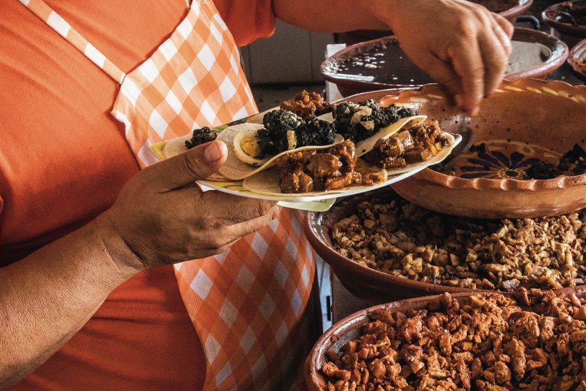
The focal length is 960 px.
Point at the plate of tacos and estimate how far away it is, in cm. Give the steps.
Position in the image: (319, 150)
Endpoints: (158, 157), (460, 138)
Apparent size = √((460 − 158)² + (157 − 138)²) = 303 px
Real size ≈ 27.0 cm
Depth = focal length × real size / apparent size = 960 × 27.0 / 303 = 85.5 cm
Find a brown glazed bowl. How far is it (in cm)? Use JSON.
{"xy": [404, 286], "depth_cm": 90.1}
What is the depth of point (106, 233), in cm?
82.1
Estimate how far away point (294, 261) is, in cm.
106.8
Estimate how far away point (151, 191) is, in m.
0.800
